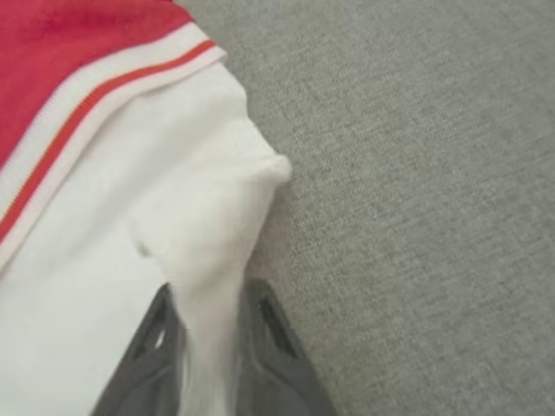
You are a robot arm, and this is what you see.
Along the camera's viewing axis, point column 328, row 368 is 105 millimetres out.
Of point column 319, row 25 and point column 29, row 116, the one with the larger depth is point column 319, row 25.
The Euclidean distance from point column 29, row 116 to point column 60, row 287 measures 50 millimetres.
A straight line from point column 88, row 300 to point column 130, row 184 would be 35 millimetres long.
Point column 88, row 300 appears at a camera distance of 109 millimetres.
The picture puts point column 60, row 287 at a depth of 112 millimetres.
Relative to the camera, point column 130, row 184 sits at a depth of 125 millimetres.
